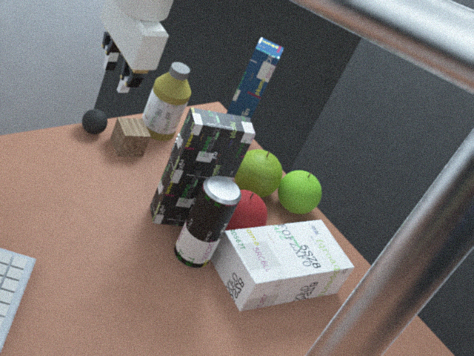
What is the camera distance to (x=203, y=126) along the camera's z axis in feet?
3.220

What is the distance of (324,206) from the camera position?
1.733m

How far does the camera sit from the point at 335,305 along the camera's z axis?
1098mm

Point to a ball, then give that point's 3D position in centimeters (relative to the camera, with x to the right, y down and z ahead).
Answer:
[94, 122], at (-21.9, -8.6, 115.9)

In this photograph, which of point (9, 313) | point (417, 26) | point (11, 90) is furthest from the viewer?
point (11, 90)

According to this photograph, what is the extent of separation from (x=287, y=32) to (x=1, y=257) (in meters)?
2.657

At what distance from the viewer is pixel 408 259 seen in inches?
23.93

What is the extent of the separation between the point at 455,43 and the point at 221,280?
583 millimetres

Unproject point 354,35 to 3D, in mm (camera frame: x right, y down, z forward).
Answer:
(568, -686, 3652)

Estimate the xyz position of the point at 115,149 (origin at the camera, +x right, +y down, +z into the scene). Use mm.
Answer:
(-190, -44, 1177)

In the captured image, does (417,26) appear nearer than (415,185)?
Yes

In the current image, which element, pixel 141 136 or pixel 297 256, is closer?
pixel 297 256

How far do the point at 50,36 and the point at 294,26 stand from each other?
6.975 feet

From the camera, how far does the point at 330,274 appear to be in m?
1.066

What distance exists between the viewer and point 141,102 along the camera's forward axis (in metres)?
2.588

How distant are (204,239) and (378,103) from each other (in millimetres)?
697

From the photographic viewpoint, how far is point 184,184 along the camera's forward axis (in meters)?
1.046

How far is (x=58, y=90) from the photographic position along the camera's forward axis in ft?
5.307
